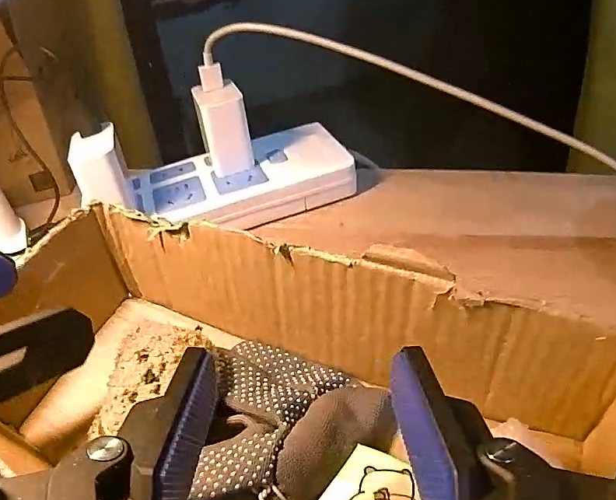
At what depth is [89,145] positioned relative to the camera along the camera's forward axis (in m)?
0.257

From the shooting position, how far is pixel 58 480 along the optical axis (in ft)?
0.218

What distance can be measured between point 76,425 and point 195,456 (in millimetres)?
150

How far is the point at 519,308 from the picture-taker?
153mm

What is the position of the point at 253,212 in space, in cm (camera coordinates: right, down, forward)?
(-3.5, -2.4, 30.9)

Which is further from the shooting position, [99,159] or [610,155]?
[610,155]

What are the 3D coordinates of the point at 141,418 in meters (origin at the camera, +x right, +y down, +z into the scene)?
(-0.034, 0.035, 0.090)

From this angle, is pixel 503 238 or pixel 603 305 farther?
pixel 503 238

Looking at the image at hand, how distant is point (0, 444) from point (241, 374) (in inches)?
4.37

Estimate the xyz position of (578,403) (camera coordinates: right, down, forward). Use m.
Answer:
(0.106, 0.061, 0.160)

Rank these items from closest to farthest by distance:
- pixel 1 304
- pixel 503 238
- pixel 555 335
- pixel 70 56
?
pixel 555 335
pixel 1 304
pixel 503 238
pixel 70 56

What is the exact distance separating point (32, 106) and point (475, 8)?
24.70 inches

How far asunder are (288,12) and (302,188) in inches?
16.07

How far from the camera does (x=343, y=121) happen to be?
0.705 metres

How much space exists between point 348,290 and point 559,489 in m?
0.125

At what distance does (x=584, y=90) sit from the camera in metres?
0.660

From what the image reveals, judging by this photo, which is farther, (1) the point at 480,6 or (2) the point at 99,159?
(1) the point at 480,6

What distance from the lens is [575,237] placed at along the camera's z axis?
0.895 feet

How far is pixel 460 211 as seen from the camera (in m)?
0.307

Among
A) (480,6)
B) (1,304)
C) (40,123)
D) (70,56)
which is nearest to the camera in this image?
(1,304)

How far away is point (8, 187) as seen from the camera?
34.7cm

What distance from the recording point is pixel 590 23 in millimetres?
593
